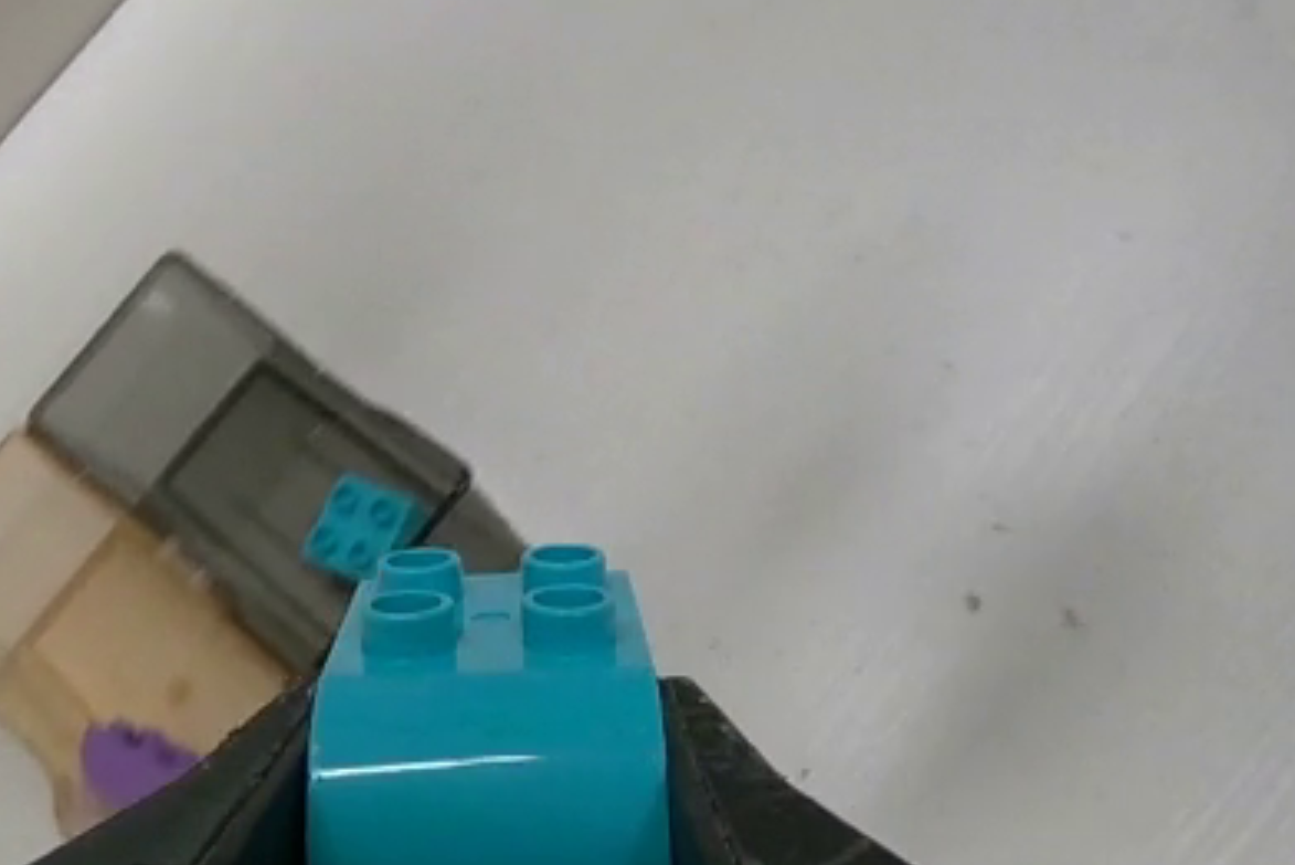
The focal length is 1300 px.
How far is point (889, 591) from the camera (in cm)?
38.9
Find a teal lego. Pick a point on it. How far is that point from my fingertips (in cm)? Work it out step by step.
Where the fingertips would meet: pixel (495, 703), depth ~ 14.9 cm
Teal lego: pixel (488, 773), depth ~ 11.0 cm
Ahead = object depth - fingertip depth = 11.0 - 14.9 = -3.9 cm
Right of the fingertips ~ 0.1 cm
Down from the fingertips ~ 0.2 cm
Straight-line distance = sqrt(ahead**2 + right**2 + down**2) = sqrt((-3.9)**2 + 0.1**2 + 0.2**2) = 3.9 cm
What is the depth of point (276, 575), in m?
0.46
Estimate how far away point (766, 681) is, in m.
0.39
